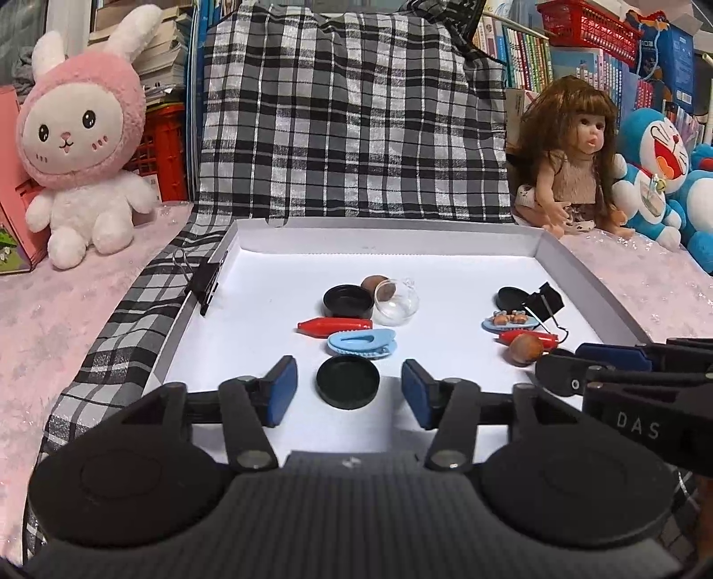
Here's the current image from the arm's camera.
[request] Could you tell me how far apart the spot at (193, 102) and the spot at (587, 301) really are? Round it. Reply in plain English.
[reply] Around 49 cm, point to point.
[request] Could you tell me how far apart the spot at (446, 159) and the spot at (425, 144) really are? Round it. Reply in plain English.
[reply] Around 3 cm, point to point.
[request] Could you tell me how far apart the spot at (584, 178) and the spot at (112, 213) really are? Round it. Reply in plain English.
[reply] Around 61 cm, point to point.
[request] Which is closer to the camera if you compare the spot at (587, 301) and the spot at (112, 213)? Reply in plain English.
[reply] That would be the spot at (587, 301).
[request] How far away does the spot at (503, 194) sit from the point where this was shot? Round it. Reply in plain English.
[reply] Somewhere near 39 cm.
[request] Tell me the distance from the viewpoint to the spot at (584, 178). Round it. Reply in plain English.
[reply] Depth: 38 cm.
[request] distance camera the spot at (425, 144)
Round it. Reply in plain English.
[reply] Around 38 cm.
